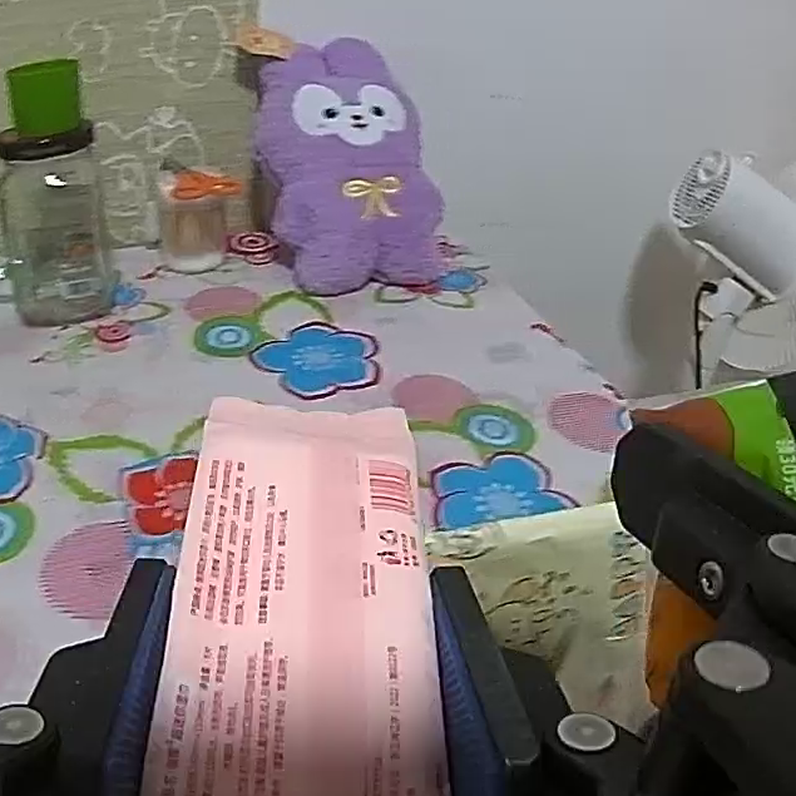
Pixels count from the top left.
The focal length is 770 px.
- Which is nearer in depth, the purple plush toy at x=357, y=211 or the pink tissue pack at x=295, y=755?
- The pink tissue pack.
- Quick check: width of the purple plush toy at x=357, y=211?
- 11.7cm.
